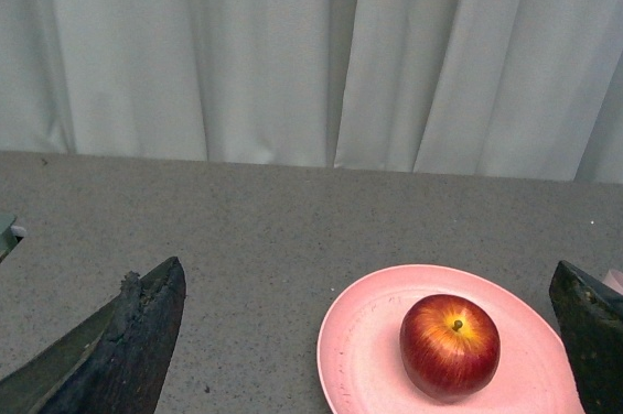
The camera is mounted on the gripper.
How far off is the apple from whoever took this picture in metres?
0.338
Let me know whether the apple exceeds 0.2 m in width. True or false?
False
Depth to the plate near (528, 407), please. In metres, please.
0.368
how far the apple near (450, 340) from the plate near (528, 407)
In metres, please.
0.105
